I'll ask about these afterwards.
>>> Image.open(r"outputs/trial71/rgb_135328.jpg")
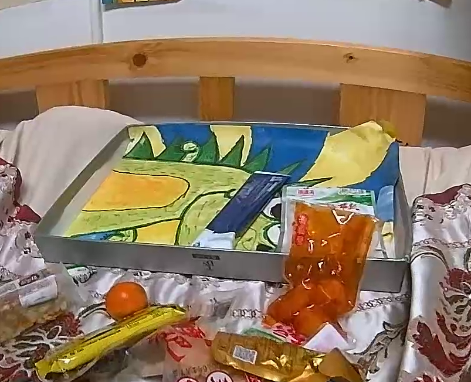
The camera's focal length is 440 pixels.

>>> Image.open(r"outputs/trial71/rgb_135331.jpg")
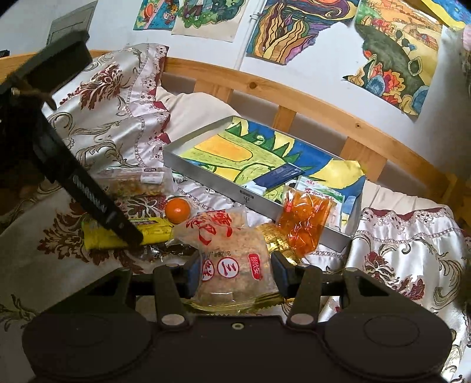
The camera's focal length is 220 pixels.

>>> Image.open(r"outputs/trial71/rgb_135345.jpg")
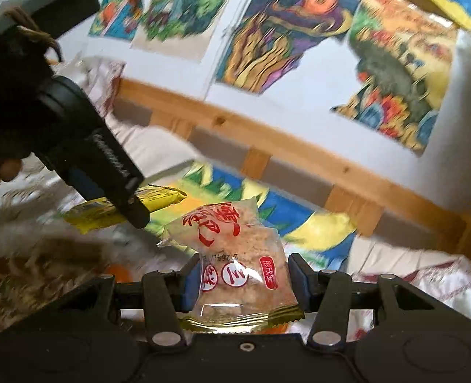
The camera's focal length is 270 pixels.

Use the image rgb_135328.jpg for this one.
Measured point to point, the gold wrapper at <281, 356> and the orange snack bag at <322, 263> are 9.1 centimeters apart.
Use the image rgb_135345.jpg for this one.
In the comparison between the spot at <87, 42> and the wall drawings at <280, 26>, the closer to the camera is the wall drawings at <280, 26>.
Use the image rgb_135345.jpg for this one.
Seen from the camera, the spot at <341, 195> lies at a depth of 51.5 centimeters.
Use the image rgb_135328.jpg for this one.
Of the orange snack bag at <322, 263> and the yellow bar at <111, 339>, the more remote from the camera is the orange snack bag.
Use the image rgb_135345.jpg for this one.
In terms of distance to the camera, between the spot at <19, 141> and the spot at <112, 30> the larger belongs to the spot at <112, 30>.
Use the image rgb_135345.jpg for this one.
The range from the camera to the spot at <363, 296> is 8.2 centimeters.
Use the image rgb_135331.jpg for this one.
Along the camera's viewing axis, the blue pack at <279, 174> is 41.6 centimeters out.
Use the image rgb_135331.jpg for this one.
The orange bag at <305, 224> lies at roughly 27.6 centimeters from the camera.
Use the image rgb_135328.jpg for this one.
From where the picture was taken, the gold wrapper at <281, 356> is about 24.5 centimeters away.
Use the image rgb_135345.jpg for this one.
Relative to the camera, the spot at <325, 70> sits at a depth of 54.9 centimeters.
